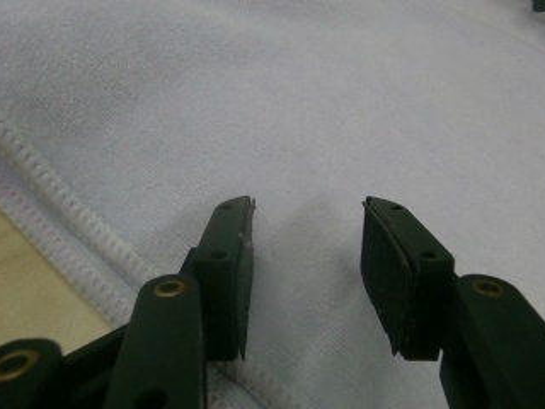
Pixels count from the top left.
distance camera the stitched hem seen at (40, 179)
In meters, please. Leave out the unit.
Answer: 0.093
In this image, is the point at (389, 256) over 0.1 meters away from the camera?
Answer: no
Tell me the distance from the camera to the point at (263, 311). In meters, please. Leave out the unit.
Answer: 0.096
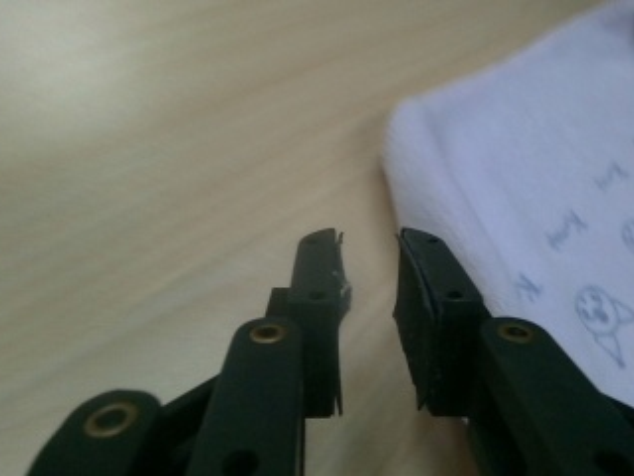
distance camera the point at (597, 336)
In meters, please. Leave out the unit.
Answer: 0.145
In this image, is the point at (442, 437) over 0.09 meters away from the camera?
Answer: yes
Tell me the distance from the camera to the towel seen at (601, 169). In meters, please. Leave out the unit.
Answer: 0.201
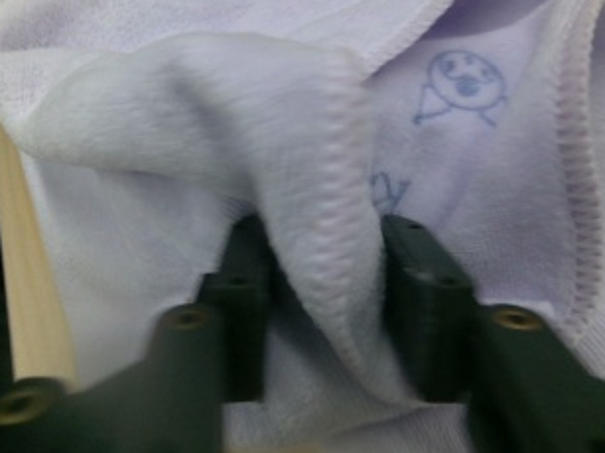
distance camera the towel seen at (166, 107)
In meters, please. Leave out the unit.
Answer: 0.090
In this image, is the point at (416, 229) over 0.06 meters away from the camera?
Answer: yes
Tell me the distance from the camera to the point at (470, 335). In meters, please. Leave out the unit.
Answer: 0.073
